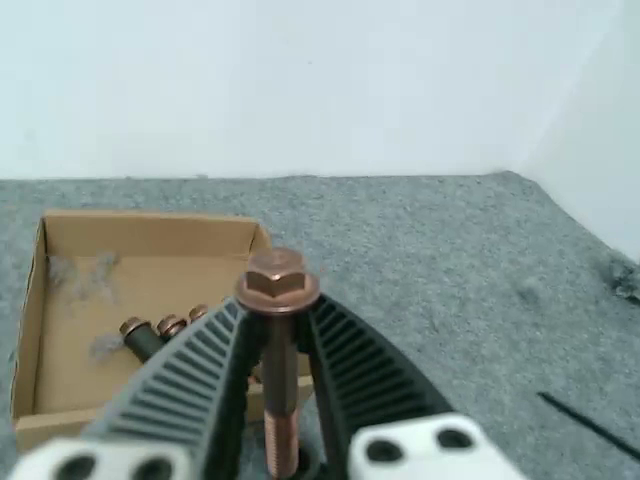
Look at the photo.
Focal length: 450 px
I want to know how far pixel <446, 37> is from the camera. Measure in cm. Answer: 53.0
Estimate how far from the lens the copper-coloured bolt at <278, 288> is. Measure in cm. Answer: 11.3
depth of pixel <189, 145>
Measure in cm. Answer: 47.8
